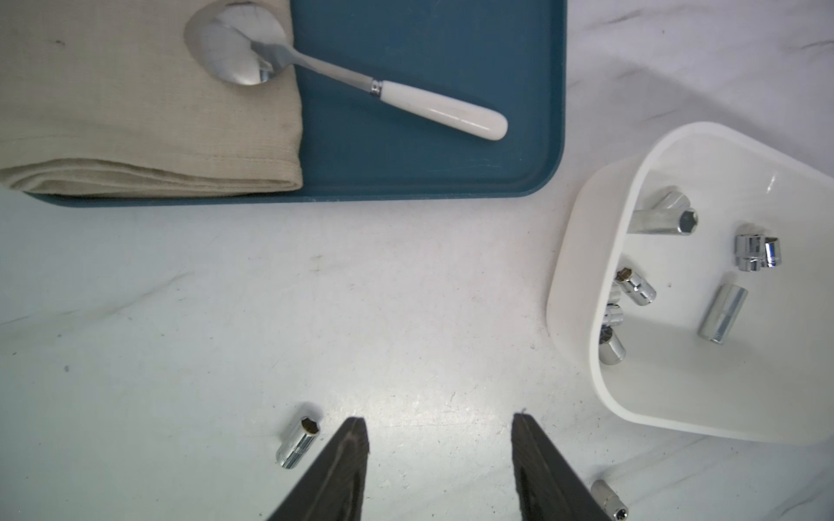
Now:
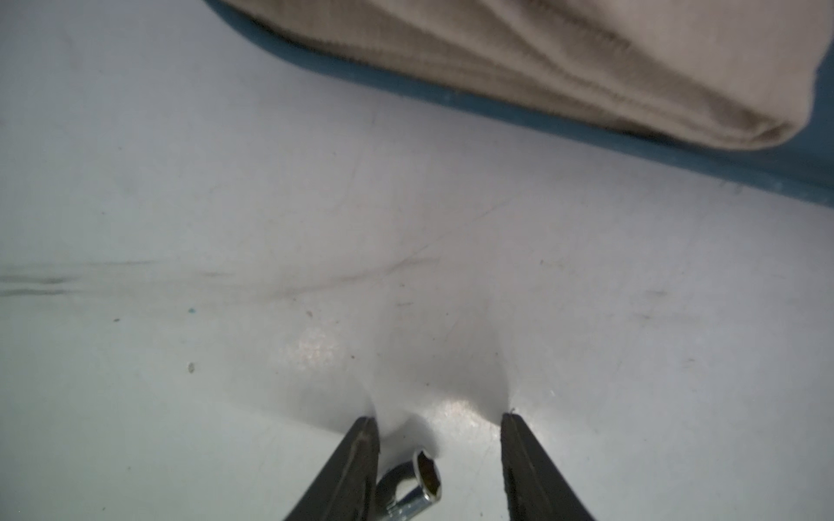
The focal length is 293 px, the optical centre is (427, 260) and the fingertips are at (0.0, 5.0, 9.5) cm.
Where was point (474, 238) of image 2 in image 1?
[208, 256]
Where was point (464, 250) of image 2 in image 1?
[205, 263]
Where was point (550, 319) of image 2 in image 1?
[266, 285]
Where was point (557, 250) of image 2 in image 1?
[255, 251]
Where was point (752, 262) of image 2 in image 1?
[357, 230]
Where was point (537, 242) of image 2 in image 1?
[242, 250]
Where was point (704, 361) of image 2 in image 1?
[359, 283]
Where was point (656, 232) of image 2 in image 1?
[302, 230]
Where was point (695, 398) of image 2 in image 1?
[365, 303]
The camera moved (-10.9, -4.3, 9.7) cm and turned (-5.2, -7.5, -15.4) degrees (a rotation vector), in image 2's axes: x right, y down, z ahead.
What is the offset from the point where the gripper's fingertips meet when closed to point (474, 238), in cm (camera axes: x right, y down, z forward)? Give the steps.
Match in image 1: (208, 256)
Lens distortion: small
With the camera's turn undone = (208, 256) rotated by (5.2, 7.5, 15.4) degrees = (271, 182)
Shift in x = 271 − 474 = -203 px
Pixels from centre = 271 − 427 = -156 px
Depth = (focal length × move right − pixels from centre × move ahead) / shift = (293 × (-10.9) − (-156) × 9.7) / (-203) = (-3193.7 − (-1513.2)) / (-203) = -1680.5 / (-203) = 8.3 cm
Right of the camera = (x − centre x) × depth / focal length = (474 − 427) × 8.3 / 293 = 1.3 cm
Down from the camera = (y − centre y) × depth / focal length = (238 − 260) × 8.3 / 293 = -0.6 cm
From the fingertips = (right, down, depth) − fingertips = (1.3, -0.6, 8.3) − (0.0, 5.0, 9.5) = (1.3, -5.6, -1.2) cm
Between the fingers? no
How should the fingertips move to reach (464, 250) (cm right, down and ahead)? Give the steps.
Match in image 1: (205, 263)
Lens distortion: small
With the camera's turn undone = (205, 263) rotated by (5.2, 7.5, 15.4) degrees = (268, 187)
Shift in x = 268 − 464 = -196 px
Pixels from centre = 268 − 427 = -159 px
Depth = (focal length × move right − pixels from centre × move ahead) / shift = (293 × (-10.9) − (-159) × 9.7) / (-196) = (-3193.7 − (-1542.3)) / (-196) = -1651.4 / (-196) = 8.4 cm
Right of the camera = (x − centre x) × depth / focal length = (464 − 427) × 8.4 / 293 = 1.1 cm
Down from the camera = (y − centre y) × depth / focal length = (250 − 260) × 8.4 / 293 = -0.3 cm
From the fingertips = (right, down, depth) − fingertips = (1.1, -0.3, 8.4) − (0.0, 5.0, 9.5) = (1.1, -5.3, -1.1) cm
Between the fingers? no
